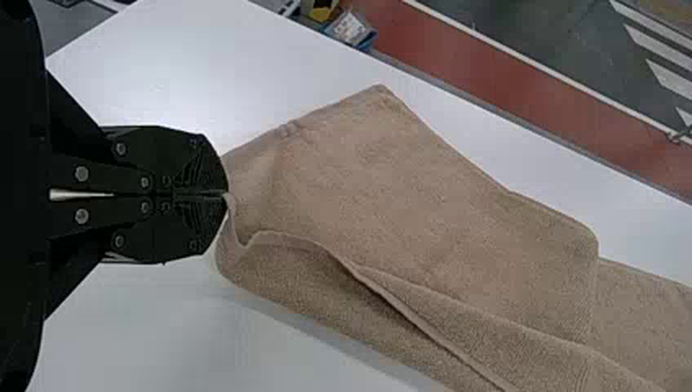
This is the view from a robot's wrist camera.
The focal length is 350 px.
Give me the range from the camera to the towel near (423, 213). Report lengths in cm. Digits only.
35.0
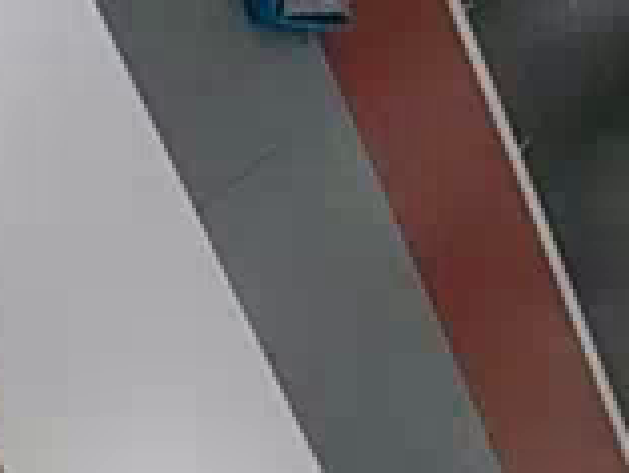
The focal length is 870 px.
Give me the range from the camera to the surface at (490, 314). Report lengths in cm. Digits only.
260.0
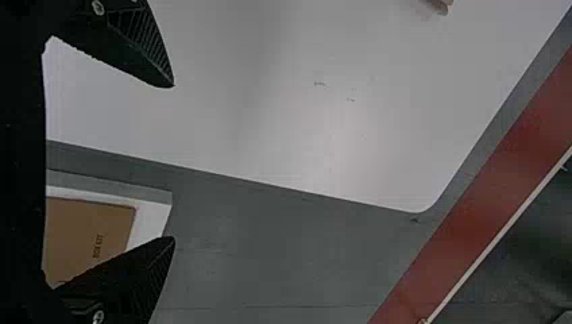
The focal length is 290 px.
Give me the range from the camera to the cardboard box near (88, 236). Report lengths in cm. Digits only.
106.2
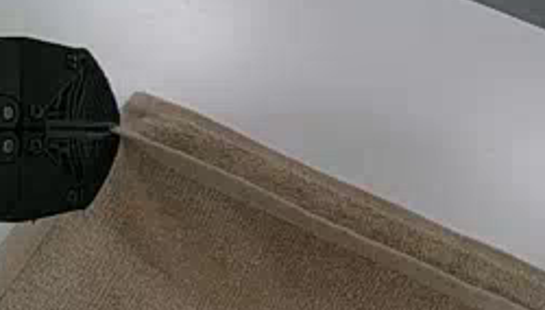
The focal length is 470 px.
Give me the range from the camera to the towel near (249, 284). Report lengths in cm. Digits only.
24.5
